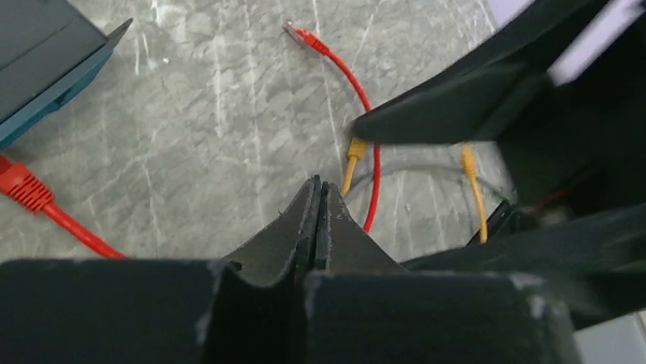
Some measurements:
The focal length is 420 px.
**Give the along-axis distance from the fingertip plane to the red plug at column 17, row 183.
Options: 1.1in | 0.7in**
0.7in

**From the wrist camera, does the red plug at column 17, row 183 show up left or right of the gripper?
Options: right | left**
left

